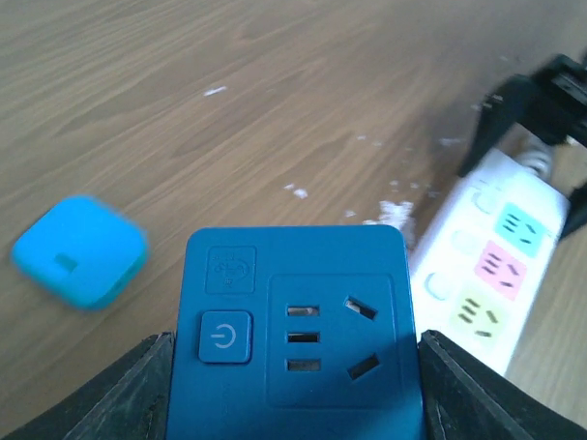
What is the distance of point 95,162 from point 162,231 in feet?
0.252

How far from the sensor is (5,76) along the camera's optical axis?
11.84 inches

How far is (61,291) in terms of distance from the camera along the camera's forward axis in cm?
21.7

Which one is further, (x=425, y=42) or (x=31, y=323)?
(x=425, y=42)

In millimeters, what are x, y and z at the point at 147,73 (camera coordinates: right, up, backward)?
(-127, 128, -328)

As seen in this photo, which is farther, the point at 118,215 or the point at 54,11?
the point at 54,11

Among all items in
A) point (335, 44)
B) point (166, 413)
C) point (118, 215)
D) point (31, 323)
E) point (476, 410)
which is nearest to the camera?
point (476, 410)

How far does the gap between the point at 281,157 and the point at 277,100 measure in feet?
0.210

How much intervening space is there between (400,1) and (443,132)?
0.678 feet

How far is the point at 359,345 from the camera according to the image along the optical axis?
0.289 ft

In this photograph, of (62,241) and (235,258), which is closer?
(235,258)

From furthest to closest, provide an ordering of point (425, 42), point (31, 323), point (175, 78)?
point (425, 42) > point (175, 78) > point (31, 323)

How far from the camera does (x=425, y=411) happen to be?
0.087 meters

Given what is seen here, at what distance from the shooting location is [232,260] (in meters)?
0.100

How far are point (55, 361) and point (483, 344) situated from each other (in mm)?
248

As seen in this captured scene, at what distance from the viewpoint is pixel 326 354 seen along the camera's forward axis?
8.8cm

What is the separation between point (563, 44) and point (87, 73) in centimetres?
54.2

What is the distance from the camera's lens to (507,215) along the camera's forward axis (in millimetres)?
276

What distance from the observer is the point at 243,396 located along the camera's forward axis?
8.5 cm

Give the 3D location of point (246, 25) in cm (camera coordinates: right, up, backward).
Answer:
(-4.8, 19.7, -38.2)

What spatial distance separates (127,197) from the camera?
26.7 cm

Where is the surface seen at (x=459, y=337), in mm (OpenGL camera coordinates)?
(99, -70, -225)

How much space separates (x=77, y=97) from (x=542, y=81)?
14.16 inches
